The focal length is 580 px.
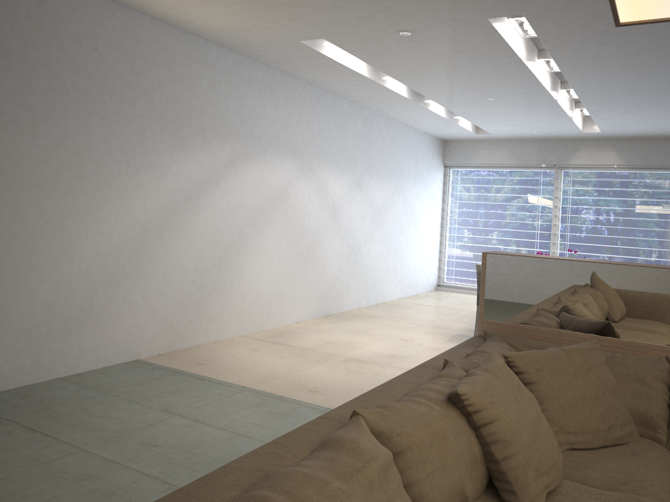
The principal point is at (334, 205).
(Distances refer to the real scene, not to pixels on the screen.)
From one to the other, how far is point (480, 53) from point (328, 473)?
4.07 metres

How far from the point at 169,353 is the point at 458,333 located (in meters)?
2.99

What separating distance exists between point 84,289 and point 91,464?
5.10 ft

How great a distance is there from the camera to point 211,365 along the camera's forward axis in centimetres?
420

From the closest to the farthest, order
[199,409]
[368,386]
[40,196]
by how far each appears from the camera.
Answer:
[199,409], [40,196], [368,386]

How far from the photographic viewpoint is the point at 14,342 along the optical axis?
342cm

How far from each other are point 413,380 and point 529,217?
7775mm

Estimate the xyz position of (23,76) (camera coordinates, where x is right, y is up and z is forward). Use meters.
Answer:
(-1.83, 0.76, 3.40)

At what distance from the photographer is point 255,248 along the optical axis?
538cm

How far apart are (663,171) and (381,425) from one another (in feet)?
27.0

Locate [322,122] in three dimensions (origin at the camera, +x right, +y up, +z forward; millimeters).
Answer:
(-132, 907, 6317)

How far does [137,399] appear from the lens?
338 cm

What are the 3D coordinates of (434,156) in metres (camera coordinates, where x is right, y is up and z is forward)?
(1.61, 0.79, 9.31)

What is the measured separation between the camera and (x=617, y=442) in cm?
200

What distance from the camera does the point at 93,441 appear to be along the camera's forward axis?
2.75 meters

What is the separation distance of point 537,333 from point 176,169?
2960 mm

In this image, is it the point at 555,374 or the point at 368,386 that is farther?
the point at 368,386

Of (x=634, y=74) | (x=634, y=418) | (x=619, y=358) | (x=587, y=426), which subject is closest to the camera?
(x=587, y=426)

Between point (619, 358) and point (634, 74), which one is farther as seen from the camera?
point (634, 74)

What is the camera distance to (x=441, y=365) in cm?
208

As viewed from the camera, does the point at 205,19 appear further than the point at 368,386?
Yes

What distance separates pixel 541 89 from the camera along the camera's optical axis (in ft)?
18.7

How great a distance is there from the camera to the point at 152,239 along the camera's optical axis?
431 centimetres
